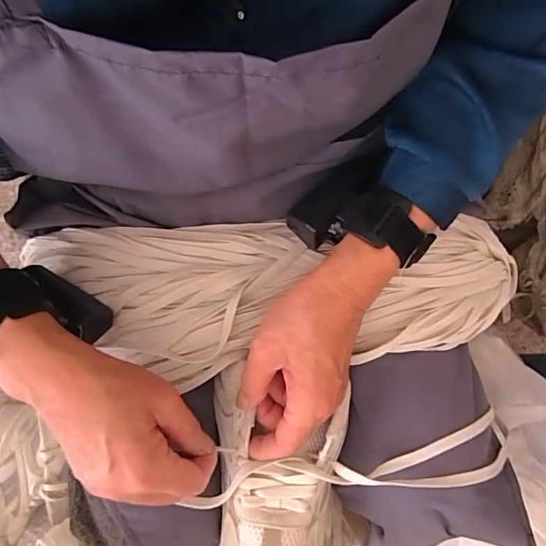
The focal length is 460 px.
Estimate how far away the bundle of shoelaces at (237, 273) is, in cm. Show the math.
Edges: (21, 264), (503, 248)
Actual span ≈ 38.0 cm
Span in pixels = sqrt((503 - 21)^2 + (264 - 248)^2) = 482 px
Distance from the camera = focal length * actual span / span in pixels = 460 * 38.0 / 482 = 36.3 cm
